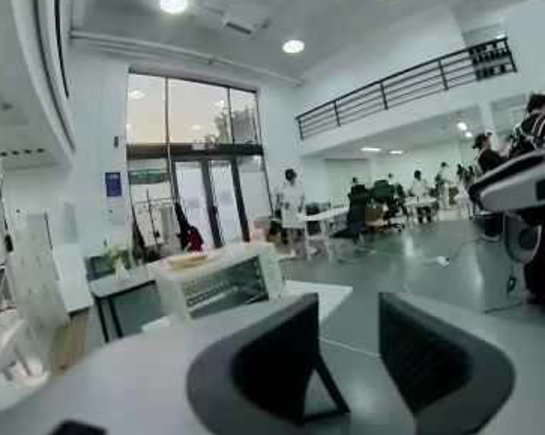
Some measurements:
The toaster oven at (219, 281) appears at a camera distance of one hundred eight centimetres.
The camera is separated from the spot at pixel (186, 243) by four hundred eighty-five centimetres.
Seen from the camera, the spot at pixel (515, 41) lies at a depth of one hundred seventy-three centimetres.
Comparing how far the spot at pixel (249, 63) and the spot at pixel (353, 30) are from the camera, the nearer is the spot at pixel (353, 30).
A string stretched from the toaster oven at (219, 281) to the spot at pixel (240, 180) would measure five hundred ten centimetres.
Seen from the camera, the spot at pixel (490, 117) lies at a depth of two hundred fifty-eight centimetres.
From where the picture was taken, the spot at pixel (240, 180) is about five hundred ninety-nine centimetres away.
